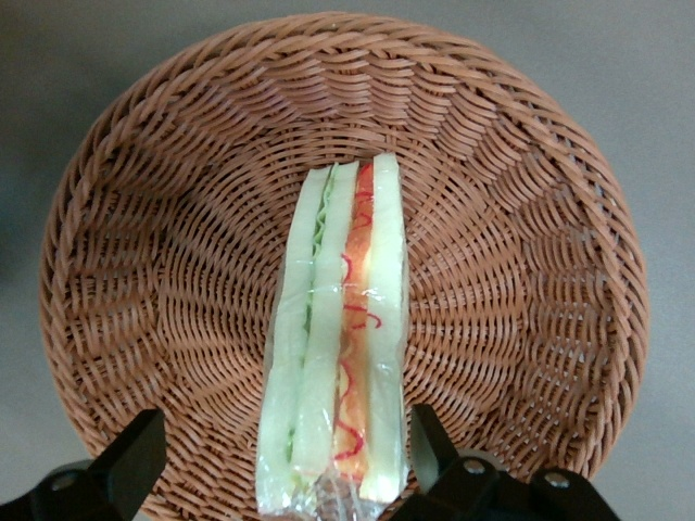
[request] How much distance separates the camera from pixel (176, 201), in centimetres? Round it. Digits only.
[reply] 24
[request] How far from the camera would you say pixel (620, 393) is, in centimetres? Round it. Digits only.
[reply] 20
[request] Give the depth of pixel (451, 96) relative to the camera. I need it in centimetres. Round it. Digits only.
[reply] 18
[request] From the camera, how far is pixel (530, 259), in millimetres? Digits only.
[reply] 228
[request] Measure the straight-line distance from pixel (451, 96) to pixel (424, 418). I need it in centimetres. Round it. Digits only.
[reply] 14
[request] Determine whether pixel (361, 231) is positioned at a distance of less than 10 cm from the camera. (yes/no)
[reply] no
